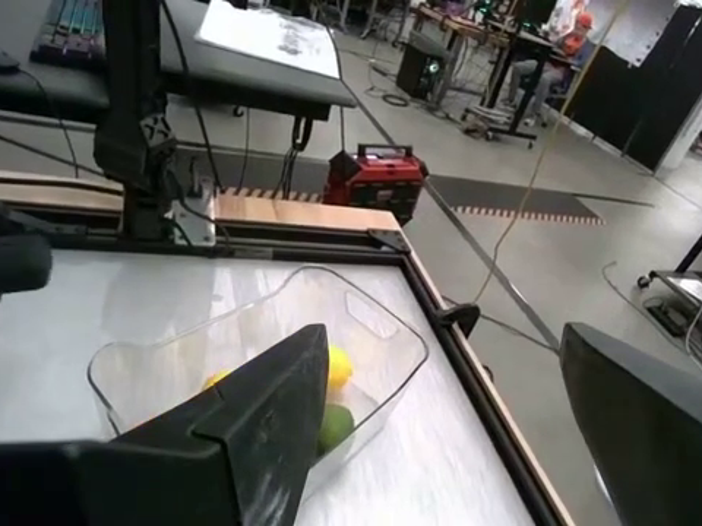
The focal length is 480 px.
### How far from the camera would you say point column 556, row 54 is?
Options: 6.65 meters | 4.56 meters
4.56 meters

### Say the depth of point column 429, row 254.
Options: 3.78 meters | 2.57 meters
2.57 meters

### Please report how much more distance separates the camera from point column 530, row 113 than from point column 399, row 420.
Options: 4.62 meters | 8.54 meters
4.62 meters

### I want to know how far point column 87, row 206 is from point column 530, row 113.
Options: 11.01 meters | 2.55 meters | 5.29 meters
5.29 meters

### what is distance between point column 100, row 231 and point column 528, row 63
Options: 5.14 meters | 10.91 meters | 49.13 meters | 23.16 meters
5.14 meters

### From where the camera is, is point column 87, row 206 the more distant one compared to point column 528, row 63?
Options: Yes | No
No

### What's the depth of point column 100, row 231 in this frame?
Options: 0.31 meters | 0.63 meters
0.63 meters

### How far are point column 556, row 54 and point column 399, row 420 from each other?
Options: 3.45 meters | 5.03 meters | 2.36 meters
5.03 meters

